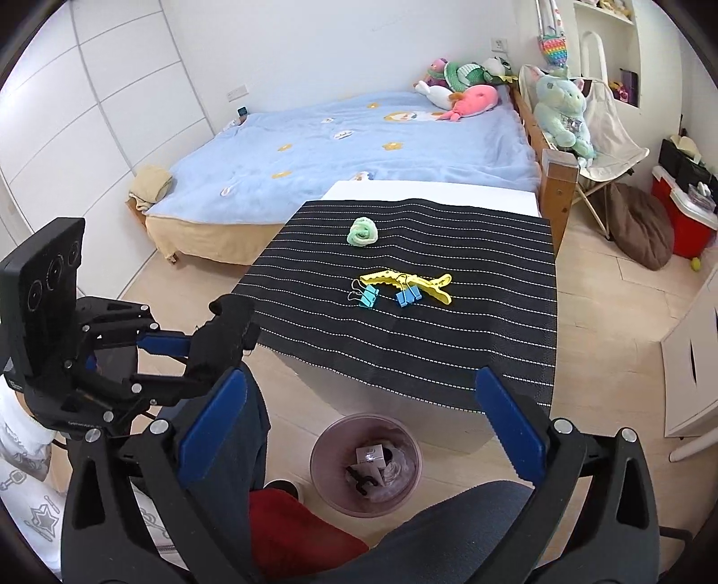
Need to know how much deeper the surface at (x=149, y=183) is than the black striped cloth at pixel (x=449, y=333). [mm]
863 mm.

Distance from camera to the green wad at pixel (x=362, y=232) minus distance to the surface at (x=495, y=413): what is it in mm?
278 mm.

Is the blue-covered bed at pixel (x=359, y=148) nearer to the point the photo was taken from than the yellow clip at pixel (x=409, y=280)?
No.

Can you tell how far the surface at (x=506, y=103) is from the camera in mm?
912 mm.

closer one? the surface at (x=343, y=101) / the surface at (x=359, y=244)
The surface at (x=359, y=244).

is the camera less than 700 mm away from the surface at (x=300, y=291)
Yes.

